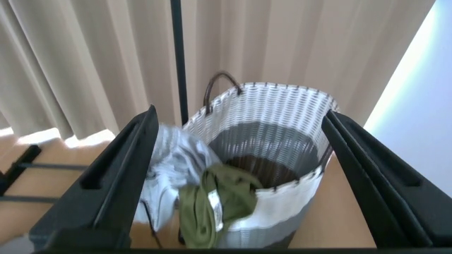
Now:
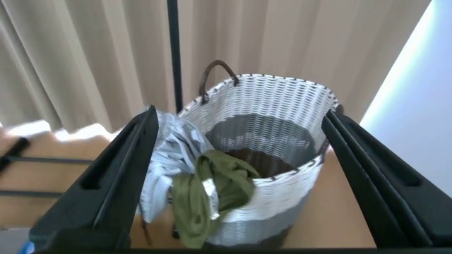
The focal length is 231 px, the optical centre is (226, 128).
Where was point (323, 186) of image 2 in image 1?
[326, 191]
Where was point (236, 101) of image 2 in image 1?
[240, 110]
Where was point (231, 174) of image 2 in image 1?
[234, 188]
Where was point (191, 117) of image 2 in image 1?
[196, 128]
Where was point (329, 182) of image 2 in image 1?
[332, 187]
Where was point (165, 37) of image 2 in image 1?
[170, 48]
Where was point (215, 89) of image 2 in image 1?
[218, 100]
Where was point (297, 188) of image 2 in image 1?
[299, 198]
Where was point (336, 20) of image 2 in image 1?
[337, 29]
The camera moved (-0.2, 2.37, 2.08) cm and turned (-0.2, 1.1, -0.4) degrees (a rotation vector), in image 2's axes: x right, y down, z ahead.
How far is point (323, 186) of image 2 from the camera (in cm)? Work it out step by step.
Same point in image 1: (326, 191)
Lens distortion: small
With the camera's turn undone = (326, 191) rotated by (0.2, -1.1, 0.4) degrees = (320, 190)
Shift in y = 190 - 186 = 4 px, too small to triangulate
Estimated depth: about 93.0 cm
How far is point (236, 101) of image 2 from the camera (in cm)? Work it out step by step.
Same point in image 1: (240, 110)
Lens distortion: small
With the camera's turn undone = (240, 110) rotated by (0.2, -1.1, 0.4) degrees = (236, 109)
Shift in y = 109 - 101 = 8 px, too small to triangulate
Estimated depth: about 72.8 cm
